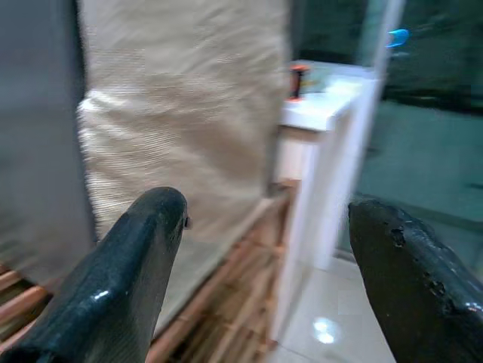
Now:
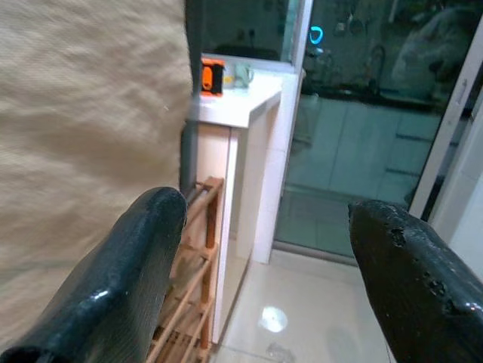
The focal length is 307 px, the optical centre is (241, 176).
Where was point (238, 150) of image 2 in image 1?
[318, 154]
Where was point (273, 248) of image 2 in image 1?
[335, 256]
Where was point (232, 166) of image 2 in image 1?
[309, 169]
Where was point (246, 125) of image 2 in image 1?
[324, 129]
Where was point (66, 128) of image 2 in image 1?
[201, 126]
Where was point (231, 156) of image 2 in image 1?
[310, 160]
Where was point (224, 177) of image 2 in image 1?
[302, 179]
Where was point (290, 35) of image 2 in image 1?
[372, 39]
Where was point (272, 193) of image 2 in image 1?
[338, 199]
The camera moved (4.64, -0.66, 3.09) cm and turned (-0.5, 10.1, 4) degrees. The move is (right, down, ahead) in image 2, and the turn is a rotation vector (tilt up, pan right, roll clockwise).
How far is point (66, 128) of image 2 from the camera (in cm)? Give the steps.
Match in image 1: (201, 126)
Lens distortion: small
Without the rotation = (201, 126) rotated by (0.5, -10.1, -4) degrees = (140, 126)
Parallax in x = 140 - 66 = 74 px
Pixels from centre = 140 - 241 = -101 px
Depth = (focal length · move right - pixels from centre · move ahead) / parallax = (307 · 4.64 - (-101) · 3.09) / 74 = (1424.48 - (-312.09)) / 74 = 1736.57 / 74 = 23.5 cm
